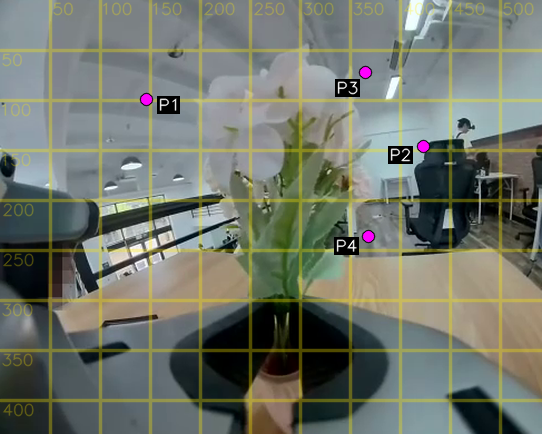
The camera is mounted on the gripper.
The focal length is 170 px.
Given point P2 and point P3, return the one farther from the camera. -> point P2
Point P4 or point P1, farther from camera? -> point P1
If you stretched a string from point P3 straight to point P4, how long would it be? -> approximately 371cm
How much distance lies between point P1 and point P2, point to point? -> approximately 722cm
